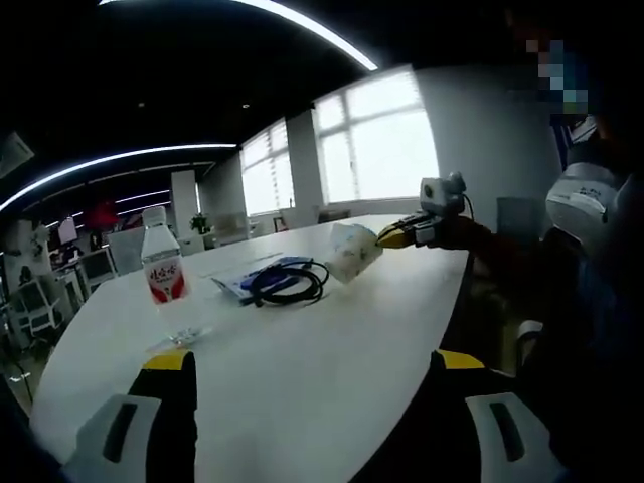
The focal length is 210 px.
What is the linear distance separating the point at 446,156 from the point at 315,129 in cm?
203.0

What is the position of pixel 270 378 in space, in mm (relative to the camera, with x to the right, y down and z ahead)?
(-44, 112, 168)

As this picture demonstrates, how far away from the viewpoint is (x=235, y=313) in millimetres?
309

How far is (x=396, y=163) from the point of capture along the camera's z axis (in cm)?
230.3

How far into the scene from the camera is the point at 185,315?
0.726 feet

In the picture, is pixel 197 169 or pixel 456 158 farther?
pixel 197 169

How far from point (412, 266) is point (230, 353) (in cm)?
38.2

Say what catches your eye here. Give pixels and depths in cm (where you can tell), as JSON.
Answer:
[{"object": "white table", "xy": [332, 372], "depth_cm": 17.1}, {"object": "water bottle", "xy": [161, 267]}, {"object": "coiled black cable", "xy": [289, 282]}, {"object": "blue packet", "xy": [242, 283], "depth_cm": 41.4}]

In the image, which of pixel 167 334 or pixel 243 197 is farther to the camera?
pixel 243 197

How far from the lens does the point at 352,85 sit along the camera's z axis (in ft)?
7.63

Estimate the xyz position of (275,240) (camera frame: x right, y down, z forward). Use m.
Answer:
(-0.208, -0.073, 1.022)

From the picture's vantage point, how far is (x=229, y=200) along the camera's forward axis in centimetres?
518.4

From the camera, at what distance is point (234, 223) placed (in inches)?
110.17

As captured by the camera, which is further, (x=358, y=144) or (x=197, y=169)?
(x=197, y=169)

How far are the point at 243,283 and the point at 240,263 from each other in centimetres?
25.8

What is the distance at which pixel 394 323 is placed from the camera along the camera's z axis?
0.23 meters

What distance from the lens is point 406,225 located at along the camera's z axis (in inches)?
13.84
